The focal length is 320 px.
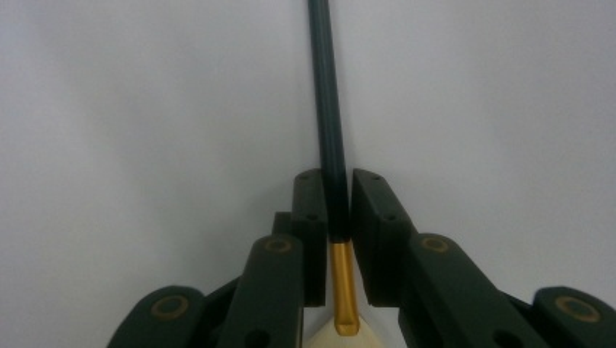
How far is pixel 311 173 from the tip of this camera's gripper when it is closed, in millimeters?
17

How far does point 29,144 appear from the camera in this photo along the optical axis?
10.7cm

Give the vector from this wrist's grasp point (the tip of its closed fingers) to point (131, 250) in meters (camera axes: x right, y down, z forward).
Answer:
(-0.073, 0.021, 0.001)

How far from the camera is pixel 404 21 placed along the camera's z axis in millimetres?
98

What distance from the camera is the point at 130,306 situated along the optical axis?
11.8cm

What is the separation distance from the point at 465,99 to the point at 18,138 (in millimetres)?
150

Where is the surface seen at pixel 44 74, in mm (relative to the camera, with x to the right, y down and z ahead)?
(-86, -33, 103)

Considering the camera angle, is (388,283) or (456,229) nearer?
(388,283)

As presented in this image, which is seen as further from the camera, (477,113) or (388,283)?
(477,113)

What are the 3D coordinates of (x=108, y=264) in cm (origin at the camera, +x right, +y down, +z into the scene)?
(-7.3, 3.3, 11.5)

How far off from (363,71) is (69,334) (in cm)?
14.6

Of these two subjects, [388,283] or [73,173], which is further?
[73,173]

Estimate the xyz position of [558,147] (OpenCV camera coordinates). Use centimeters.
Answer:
(8.3, -0.9, 10.4)

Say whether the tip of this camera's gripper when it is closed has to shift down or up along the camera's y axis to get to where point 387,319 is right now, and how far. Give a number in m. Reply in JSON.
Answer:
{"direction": "down", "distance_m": 0.041}

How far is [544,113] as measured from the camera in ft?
0.335

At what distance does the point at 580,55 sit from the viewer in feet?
0.324

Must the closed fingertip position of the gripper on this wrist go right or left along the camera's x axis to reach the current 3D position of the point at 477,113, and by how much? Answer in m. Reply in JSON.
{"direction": "right", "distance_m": 0.046}

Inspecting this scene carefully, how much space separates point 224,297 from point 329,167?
47mm

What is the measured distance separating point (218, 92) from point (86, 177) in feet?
0.183

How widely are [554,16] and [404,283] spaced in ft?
0.313

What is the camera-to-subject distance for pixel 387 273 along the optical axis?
0.236ft

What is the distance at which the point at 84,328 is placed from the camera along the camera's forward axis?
0.120 meters

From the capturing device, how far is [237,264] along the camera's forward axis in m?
0.114

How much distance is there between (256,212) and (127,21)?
74 millimetres

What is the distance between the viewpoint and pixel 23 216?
11.2 centimetres
